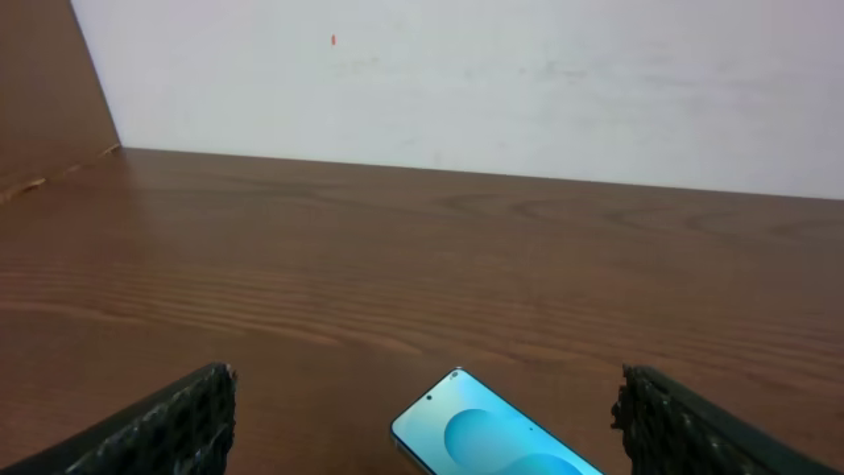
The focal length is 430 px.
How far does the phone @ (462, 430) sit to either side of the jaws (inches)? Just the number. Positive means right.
0.9
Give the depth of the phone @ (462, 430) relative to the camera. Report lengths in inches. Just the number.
10.2
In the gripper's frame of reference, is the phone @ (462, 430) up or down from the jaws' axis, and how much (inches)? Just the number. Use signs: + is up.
-5.7
